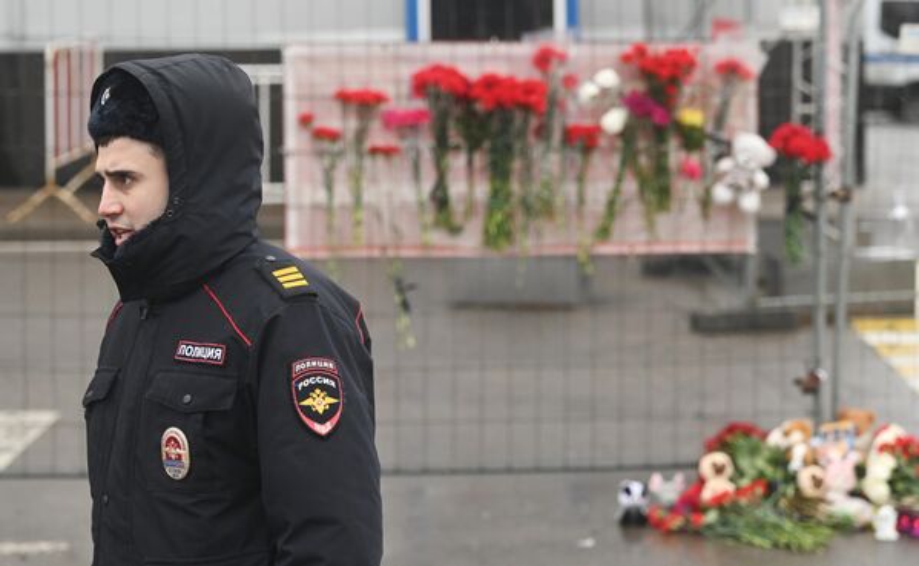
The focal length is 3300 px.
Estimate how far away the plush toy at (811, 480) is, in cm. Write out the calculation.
Edge pixels: (812, 464), (812, 499)
Physical size: about 14.0 cm
Size in the image = 499 - 464 = 35 px
Distance from the camera = focal length * physical size / size in the image = 3300 * 14.0 / 35 = 1320.0 cm
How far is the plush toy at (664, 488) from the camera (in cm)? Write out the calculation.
Edge pixels: (646, 487), (685, 487)
Physical size: about 15.8 cm
Size in the image = 685 - 646 = 39 px
Distance from the camera = focal length * physical size / size in the image = 3300 * 15.8 / 39 = 1336.9 cm
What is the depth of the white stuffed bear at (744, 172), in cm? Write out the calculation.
Edge pixels: (750, 132), (729, 204)
Physical size: about 33.2 cm
Size in the image = sqrt((750 - 729)^2 + (204 - 132)^2) = 75 px
Distance from the camera = focal length * physical size / size in the image = 3300 * 33.2 / 75 = 1460.8 cm
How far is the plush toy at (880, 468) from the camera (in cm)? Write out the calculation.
Edge pixels: (891, 423), (873, 503)
Physical size: about 32.8 cm
Size in the image = sqrt((891 - 873)^2 + (503 - 423)^2) = 82 px
Distance from the camera = focal length * physical size / size in the image = 3300 * 32.8 / 82 = 1320.0 cm
